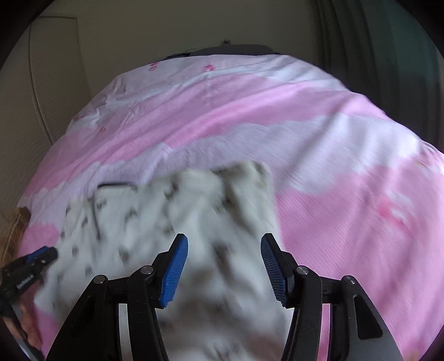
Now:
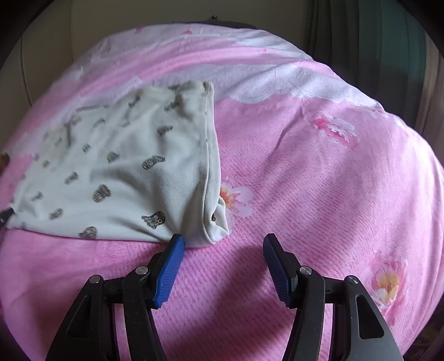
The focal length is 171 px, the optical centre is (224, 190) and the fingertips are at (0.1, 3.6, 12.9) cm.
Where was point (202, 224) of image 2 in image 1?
out of view
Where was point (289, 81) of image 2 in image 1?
[346, 145]
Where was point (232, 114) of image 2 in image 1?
[299, 216]
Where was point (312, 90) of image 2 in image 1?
[369, 155]
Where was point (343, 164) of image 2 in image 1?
[404, 261]
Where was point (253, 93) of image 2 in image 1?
[317, 178]
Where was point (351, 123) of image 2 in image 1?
[408, 197]
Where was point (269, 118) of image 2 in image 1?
[337, 216]
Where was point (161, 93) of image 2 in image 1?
[205, 181]
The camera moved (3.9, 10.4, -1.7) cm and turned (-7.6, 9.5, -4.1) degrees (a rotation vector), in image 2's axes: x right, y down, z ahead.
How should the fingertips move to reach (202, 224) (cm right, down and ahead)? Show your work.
Same point in image 1: out of view, so can't triangulate
Estimated depth ≈ 10.8 cm
Right of the camera = (x − centre x) × depth ÷ focal length = (202 − 224) × 10.8 ÷ 171 = -1.4 cm
Down from the camera = (y − centre y) × depth ÷ focal length = (224 − 190) × 10.8 ÷ 171 = 2.1 cm
From the fingertips = (right, down, depth) − fingertips = (-1.4, 2.1, 10.8) − (0.1, 3.6, 12.9) = (-1.5, -1.5, -2.1) cm
Would the fingertips close on that exact spot? no
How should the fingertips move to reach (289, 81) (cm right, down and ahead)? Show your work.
Same point in image 1: (346, 145)
Lens distortion: too large to triangulate
Estimated depth ≈ 23.0 cm
Right of the camera ≈ 10.9 cm
Down from the camera ≈ -18.4 cm
From the fingertips = (right, down, depth) − fingertips = (10.9, -18.4, 23.0) − (0.1, 3.6, 12.9) = (10.8, -22.0, 10.1) cm
Would the fingertips close on that exact spot? no
